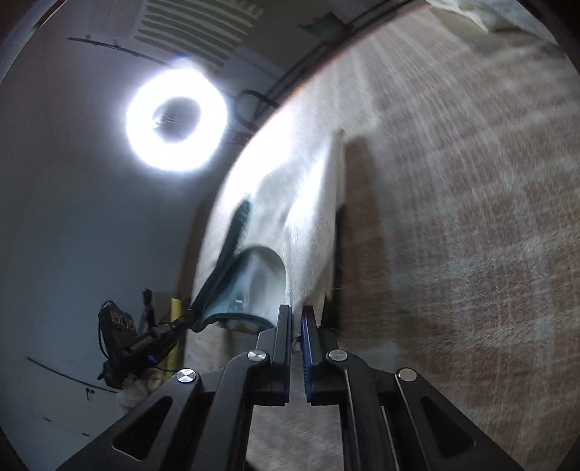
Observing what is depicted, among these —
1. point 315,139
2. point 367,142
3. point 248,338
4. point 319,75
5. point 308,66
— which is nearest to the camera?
point 367,142

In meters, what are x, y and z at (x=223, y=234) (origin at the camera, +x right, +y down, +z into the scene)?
(-0.142, -0.003, 0.471)

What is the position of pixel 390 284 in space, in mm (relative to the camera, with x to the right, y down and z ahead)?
(63, 30, 129)

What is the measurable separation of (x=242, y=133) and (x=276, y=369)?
26.24 inches

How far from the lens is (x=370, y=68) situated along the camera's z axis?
231mm

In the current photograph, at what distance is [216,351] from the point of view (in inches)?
12.16

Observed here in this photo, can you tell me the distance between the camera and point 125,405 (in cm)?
17.1

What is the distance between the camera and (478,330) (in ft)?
0.25

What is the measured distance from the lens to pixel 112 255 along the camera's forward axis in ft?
6.03

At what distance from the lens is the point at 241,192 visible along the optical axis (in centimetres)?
46.1

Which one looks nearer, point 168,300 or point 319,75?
point 319,75

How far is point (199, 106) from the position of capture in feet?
1.64

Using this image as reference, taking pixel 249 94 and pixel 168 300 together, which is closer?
pixel 249 94

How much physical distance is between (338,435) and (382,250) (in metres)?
0.13

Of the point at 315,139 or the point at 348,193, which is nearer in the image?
the point at 348,193

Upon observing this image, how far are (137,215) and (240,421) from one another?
103.73 inches

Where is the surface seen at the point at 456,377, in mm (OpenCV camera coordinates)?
(84, 69, 73)

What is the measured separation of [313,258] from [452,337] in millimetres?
91

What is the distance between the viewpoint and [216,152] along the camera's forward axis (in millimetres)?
599

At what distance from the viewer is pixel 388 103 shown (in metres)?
0.18

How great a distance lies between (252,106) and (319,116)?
103.8cm

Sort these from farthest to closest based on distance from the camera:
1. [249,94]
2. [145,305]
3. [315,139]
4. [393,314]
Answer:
[145,305], [249,94], [315,139], [393,314]

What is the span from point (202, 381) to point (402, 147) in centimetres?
19.3
